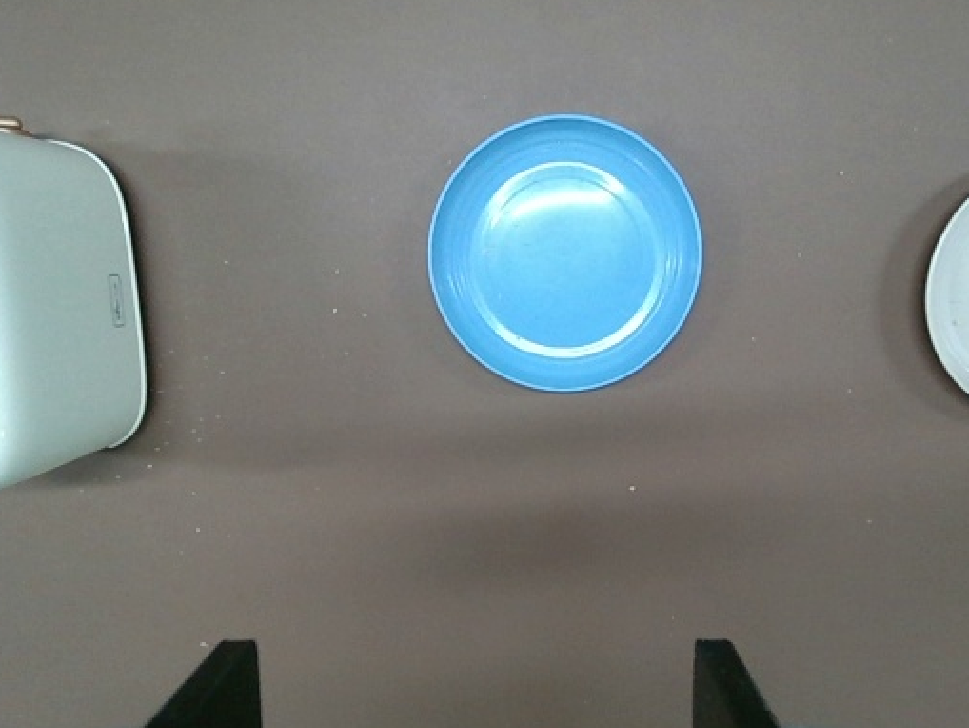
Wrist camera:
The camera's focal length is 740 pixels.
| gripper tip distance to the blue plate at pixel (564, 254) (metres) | 0.417 |
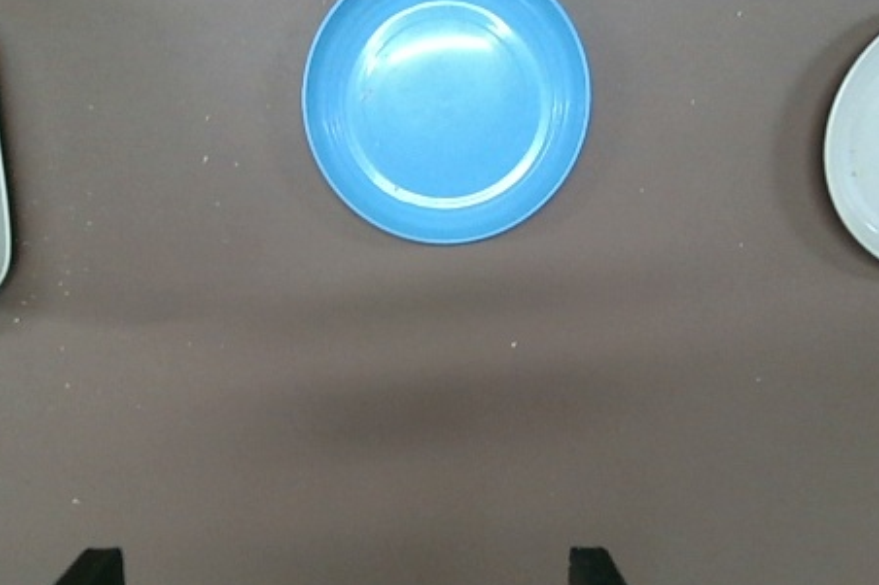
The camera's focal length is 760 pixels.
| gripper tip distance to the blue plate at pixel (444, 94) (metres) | 0.419 |
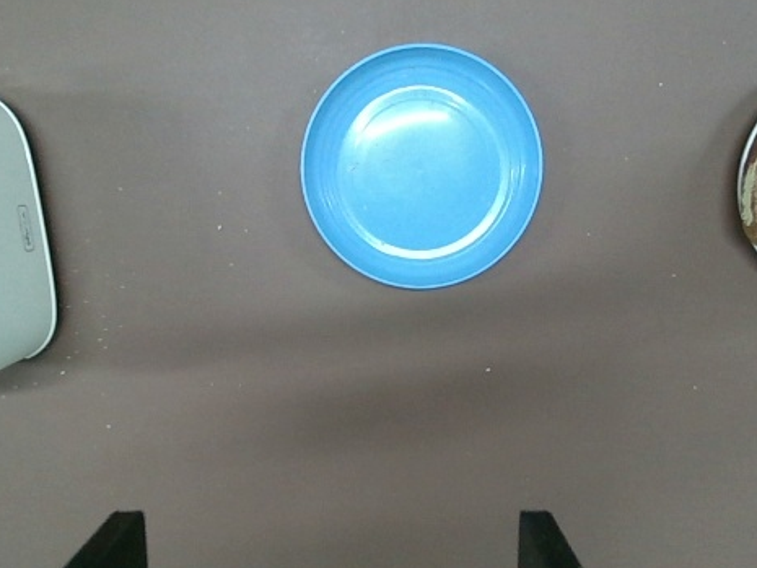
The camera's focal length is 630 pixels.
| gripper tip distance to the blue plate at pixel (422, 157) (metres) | 0.408 |
